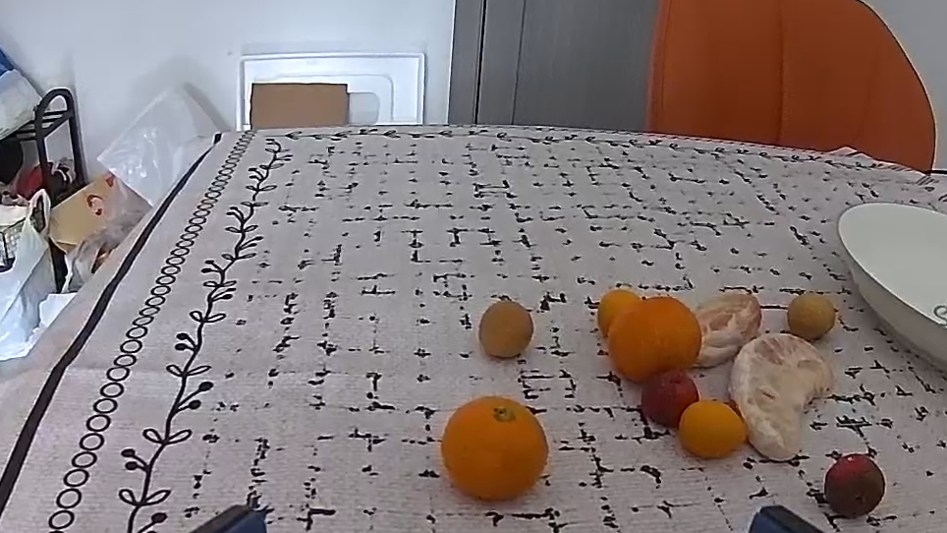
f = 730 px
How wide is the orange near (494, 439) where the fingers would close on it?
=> 4 centimetres.
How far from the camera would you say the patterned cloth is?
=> 33 centimetres.
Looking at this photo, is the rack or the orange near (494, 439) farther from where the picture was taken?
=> The rack.
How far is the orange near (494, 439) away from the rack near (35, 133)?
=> 173 centimetres.
